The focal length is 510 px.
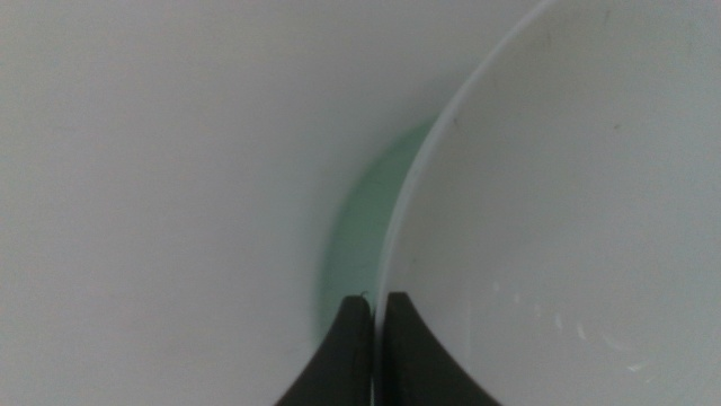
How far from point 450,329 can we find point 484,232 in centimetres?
2.9

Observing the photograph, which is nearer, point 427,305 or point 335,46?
point 427,305

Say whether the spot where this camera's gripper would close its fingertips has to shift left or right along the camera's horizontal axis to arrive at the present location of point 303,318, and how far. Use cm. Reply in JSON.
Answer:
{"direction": "left", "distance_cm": 3.0}

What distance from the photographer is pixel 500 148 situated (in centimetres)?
14.0

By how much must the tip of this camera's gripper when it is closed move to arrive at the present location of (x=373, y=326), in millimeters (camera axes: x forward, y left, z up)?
(-12, 1, 5)

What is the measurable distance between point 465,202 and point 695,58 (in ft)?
0.253

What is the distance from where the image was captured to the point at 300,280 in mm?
240

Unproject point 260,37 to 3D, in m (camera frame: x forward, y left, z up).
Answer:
(0.242, 0.047, 0.078)

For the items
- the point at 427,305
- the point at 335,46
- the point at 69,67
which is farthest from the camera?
the point at 335,46

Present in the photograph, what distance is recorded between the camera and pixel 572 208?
0.145 meters

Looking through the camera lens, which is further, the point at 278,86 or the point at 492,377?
the point at 278,86

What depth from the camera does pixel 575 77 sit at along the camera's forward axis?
0.460 feet

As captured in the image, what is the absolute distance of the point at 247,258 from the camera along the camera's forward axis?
234 millimetres

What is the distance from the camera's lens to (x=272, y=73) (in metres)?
0.242

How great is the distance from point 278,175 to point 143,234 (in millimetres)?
64

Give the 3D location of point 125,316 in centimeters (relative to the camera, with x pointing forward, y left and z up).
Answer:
(22.1, 10.1, -4.9)

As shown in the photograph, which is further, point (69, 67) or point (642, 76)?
point (69, 67)

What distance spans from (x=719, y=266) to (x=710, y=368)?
3.2cm

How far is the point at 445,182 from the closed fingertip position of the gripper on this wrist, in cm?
4.6

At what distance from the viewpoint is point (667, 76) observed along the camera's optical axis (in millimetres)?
144

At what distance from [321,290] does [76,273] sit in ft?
0.347

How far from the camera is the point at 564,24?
0.137 meters

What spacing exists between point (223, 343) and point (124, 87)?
0.400 ft

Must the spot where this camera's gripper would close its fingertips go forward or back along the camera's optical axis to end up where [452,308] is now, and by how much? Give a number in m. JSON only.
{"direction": "forward", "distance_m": 0.023}

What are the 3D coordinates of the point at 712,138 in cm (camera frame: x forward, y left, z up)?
(14.8, -10.2, 1.9)

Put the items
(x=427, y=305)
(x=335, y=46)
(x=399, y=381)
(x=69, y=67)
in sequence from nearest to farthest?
(x=399, y=381), (x=427, y=305), (x=69, y=67), (x=335, y=46)

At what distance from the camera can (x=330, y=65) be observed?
0.817 ft
